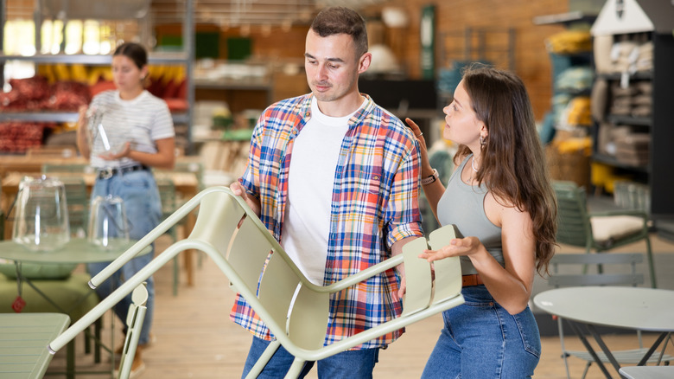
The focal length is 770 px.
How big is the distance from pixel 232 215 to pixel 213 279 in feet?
14.2

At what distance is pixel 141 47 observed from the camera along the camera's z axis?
3.82m

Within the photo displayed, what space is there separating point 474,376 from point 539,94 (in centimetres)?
902

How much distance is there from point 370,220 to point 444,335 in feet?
1.24

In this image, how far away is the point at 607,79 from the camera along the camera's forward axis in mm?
8250

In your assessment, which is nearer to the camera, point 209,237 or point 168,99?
point 209,237

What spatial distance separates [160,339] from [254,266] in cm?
289

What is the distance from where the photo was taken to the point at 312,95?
6.82ft

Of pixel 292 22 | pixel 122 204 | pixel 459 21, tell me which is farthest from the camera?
pixel 292 22

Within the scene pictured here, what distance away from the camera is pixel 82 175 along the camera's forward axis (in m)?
5.61

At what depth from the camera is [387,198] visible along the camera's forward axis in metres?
2.01

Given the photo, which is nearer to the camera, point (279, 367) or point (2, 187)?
point (279, 367)

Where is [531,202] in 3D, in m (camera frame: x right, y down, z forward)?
(0.46, 0.03, 1.83)

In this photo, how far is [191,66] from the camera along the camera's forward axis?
21.6ft

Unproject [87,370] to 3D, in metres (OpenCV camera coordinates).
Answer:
(-1.22, 0.89, 3.76)

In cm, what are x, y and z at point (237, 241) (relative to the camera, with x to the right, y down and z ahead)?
(-22, 12, 171)

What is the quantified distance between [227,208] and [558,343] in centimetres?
315

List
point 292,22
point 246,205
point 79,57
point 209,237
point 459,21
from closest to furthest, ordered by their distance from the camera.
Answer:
1. point 209,237
2. point 246,205
3. point 79,57
4. point 459,21
5. point 292,22

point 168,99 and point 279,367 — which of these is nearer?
point 279,367

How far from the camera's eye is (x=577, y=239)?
4.90 meters

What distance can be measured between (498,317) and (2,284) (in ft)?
8.66

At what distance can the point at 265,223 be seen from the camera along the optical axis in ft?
6.80

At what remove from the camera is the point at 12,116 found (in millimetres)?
6301
